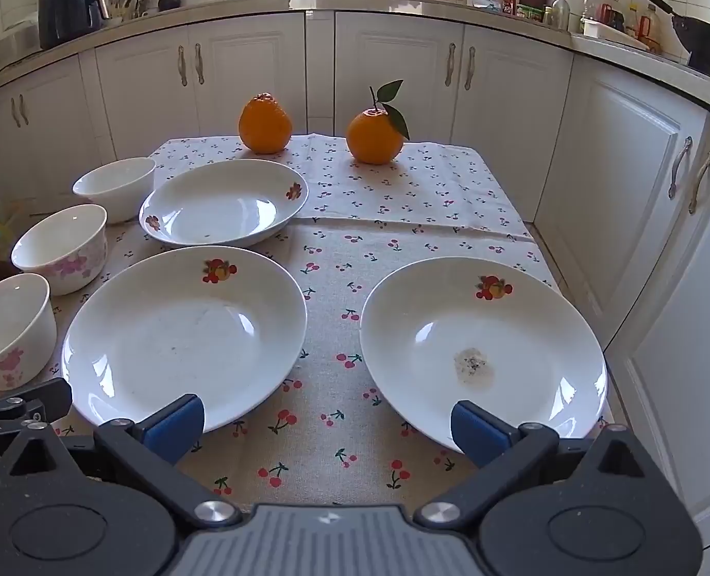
Operator: For the log: distance between the spot at pixel (558, 383) and the spot at pixel (559, 274) in cm?
Robot: Somewhere around 105.3 centimeters.
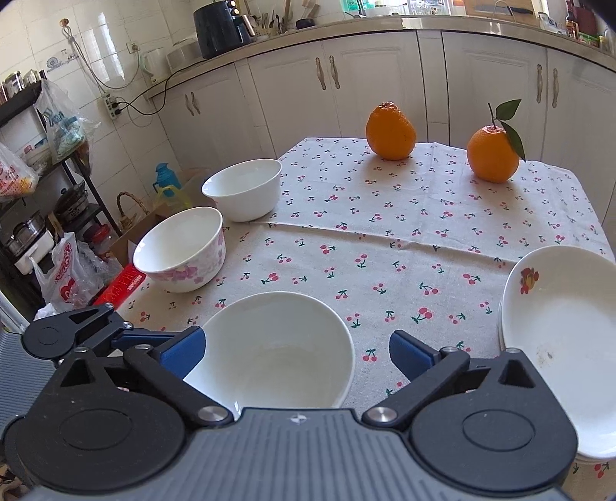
Operator: For the log: distance between the spot at pixel (292, 372) and the spot at pixel (88, 374) in cm?
Robot: Somewhere around 12.8 centimeters.
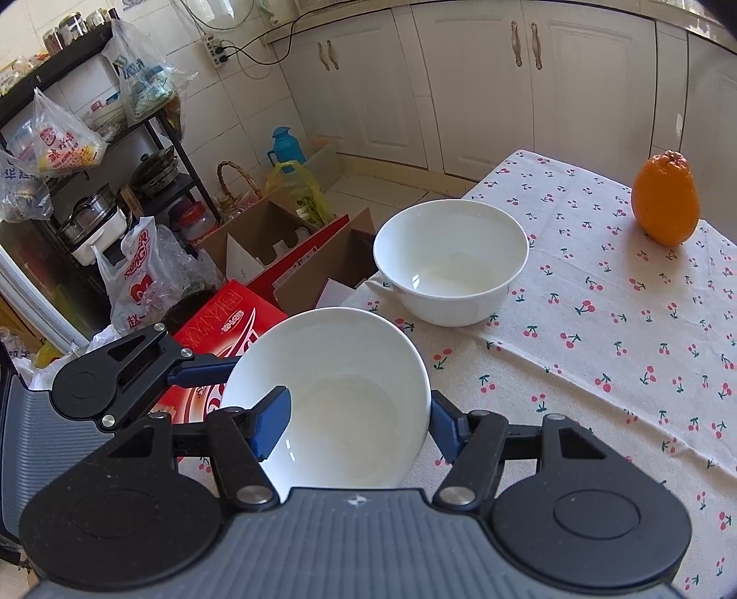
Operator: For the log: distance between the spot at pixel (217, 119) and the spot at pixel (411, 317) in cm?
Robot: Somewhere around 156.7 centimeters.
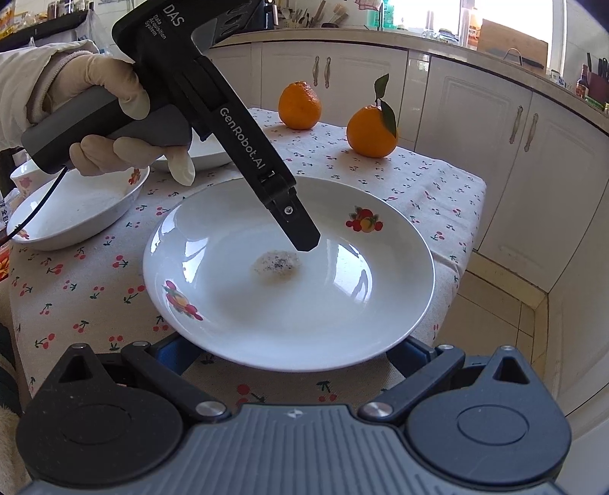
Operator: For the log: distance between the spot at pixel (349, 298) and the spot at pixel (225, 471) in cm?
Robot: Somewhere around 13.2 centimeters.
